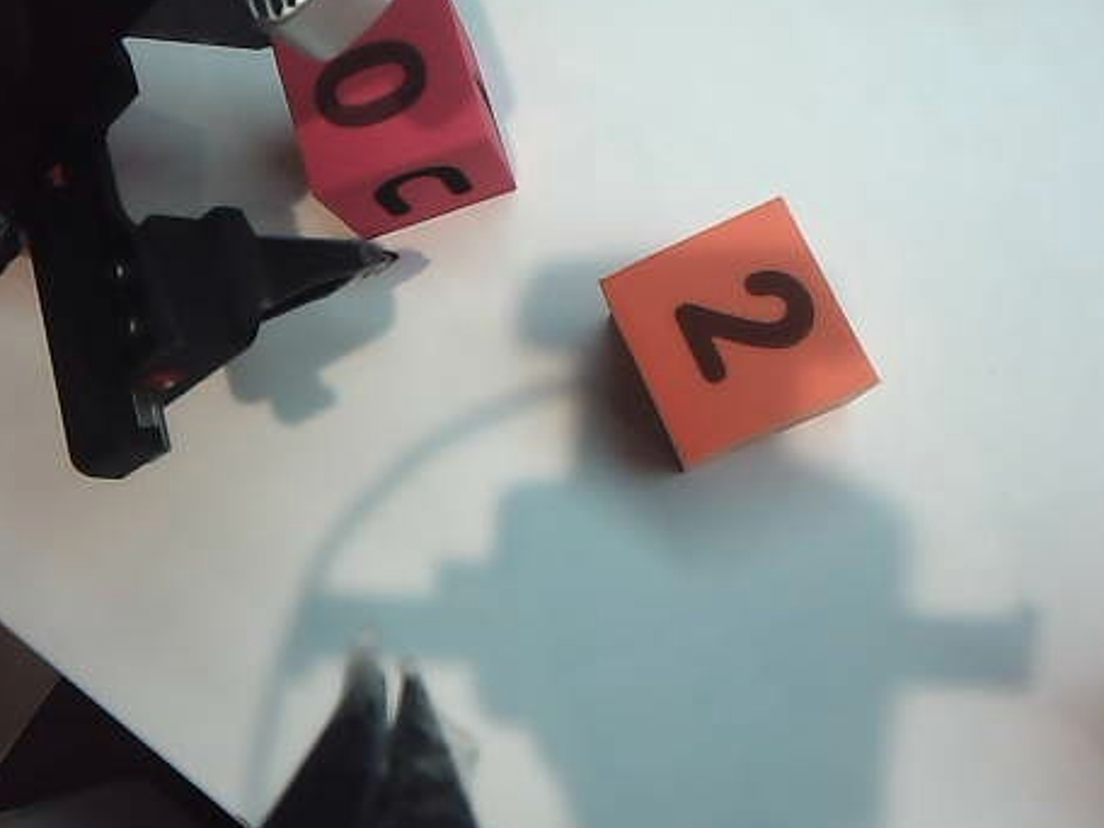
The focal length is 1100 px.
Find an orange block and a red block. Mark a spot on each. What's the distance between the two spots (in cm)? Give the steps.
Orange block: pixel (734, 328), depth ≈ 27.0 cm
Red block: pixel (395, 119), depth ≈ 29.6 cm
Difference in the image plane ≈ 10.1 cm
Depth difference = 29.6 − 27.0 = 2.6 cm
Distance = √(difference in the image plane² + depth difference²) = √(10.1² + 2.6²) = 10.4 cm
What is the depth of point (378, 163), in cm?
29.4
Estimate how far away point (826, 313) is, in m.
0.266
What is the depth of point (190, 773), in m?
0.318
